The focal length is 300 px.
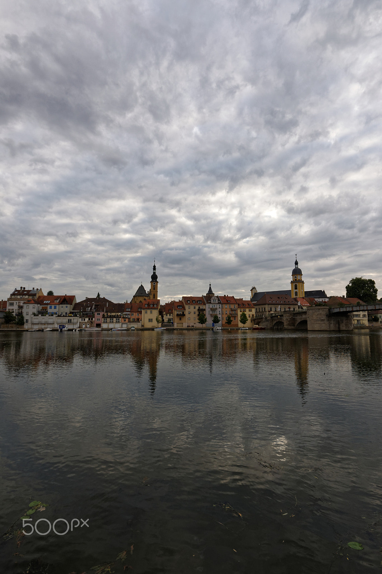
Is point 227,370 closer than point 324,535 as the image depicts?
No

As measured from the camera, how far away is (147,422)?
13828 millimetres

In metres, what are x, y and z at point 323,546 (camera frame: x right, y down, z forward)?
(2.84, 5.54, 6.38)

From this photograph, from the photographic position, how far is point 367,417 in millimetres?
14484

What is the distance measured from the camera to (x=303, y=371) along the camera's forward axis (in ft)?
88.8

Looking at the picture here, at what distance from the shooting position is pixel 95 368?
2869 cm

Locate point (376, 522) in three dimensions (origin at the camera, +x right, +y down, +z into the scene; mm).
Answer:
(4381, 5547, 7020)

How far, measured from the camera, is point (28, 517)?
7355mm

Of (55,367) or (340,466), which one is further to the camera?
(55,367)

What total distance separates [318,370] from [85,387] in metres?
20.3

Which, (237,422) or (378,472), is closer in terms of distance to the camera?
(378,472)

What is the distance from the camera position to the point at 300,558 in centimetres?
604

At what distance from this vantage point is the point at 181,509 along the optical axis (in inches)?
301

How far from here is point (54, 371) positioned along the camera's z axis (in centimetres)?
2720

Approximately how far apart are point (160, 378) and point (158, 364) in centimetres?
771

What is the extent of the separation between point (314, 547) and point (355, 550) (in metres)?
0.82

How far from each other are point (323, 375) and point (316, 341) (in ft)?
130

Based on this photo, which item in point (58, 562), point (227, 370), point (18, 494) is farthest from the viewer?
point (227, 370)

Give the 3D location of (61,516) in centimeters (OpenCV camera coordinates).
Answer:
(-321, 569, 739)

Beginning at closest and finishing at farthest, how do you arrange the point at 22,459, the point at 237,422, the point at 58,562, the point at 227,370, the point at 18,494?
1. the point at 58,562
2. the point at 18,494
3. the point at 22,459
4. the point at 237,422
5. the point at 227,370

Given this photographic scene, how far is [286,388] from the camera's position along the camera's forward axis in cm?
2034

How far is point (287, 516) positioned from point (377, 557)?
190cm

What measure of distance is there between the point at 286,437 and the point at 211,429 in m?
3.09
